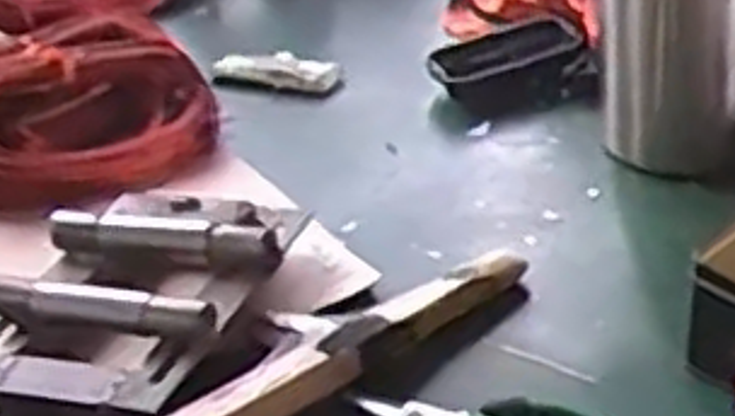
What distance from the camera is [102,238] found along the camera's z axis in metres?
0.843

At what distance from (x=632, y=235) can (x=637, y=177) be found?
2.31 inches

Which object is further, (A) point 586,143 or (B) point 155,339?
(A) point 586,143

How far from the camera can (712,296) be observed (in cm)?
74.1

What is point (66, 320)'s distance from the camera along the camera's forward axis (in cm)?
80.4

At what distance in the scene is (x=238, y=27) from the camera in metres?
1.232

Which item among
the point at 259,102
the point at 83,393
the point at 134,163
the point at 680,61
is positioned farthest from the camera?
the point at 259,102

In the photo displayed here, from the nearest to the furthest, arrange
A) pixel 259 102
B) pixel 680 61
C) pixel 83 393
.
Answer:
1. pixel 83 393
2. pixel 680 61
3. pixel 259 102

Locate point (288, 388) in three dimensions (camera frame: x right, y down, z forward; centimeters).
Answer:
(-4.1, 9.4, 74.7)

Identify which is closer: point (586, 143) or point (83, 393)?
point (83, 393)

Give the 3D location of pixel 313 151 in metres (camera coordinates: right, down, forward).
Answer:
(-0.039, -0.041, 1.031)

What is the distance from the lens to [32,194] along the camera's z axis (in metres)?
0.980

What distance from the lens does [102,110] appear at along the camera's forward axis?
105.6cm

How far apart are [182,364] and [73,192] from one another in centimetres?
27.0

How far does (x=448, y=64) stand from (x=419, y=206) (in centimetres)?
12.8

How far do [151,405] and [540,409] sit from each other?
199 millimetres

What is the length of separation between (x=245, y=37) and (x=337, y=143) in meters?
0.241

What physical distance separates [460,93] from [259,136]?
0.150 metres

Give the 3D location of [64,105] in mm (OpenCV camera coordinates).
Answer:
(-217, -73, 1046)

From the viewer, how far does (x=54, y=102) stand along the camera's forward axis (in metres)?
1.042

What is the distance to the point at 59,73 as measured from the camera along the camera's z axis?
1030 millimetres

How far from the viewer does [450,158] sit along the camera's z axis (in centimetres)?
100.3

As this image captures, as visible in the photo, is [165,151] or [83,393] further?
[165,151]
